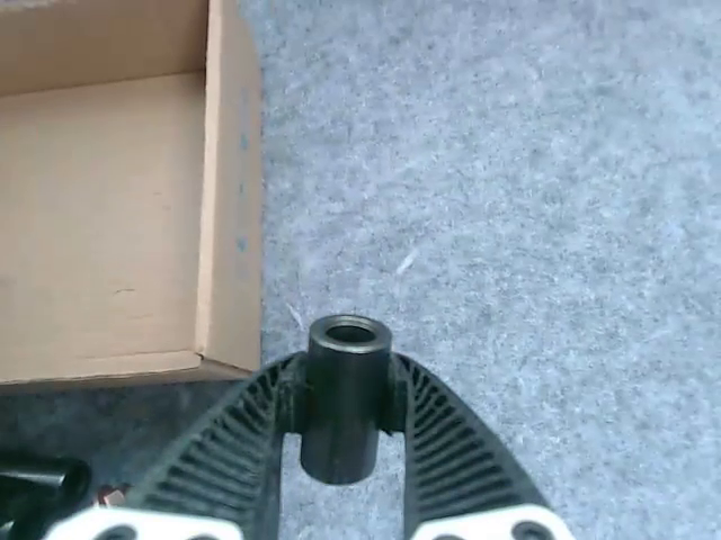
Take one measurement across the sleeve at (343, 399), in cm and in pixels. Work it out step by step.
Actual size: about 2.0 cm
Edge pixels: (309, 393), (394, 409)
Apparent size = sqrt((394 - 309)^2 + (409 - 393)^2) = 86 px
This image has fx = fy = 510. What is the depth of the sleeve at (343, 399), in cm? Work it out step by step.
Depth = focal length * actual size / apparent size = 510 * 2.0 / 86 = 11.9 cm
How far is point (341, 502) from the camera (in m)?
0.19
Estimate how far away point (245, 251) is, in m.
0.20
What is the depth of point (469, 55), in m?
0.24
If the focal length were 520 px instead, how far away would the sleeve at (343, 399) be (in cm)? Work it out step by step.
Depth = focal length * actual size / apparent size = 520 * 2.0 / 86 = 12.1 cm
